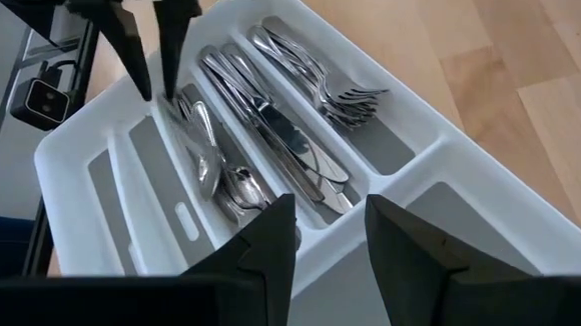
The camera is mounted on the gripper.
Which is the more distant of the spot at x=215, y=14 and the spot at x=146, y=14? spot at x=146, y=14
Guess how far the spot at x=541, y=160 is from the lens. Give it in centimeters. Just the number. 23.2
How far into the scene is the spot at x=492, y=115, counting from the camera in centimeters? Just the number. 25.6
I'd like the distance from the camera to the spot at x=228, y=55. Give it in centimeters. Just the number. 35.2
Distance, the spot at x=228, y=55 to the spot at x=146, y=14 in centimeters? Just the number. 19.6
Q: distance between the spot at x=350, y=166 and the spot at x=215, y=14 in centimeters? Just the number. 22.1
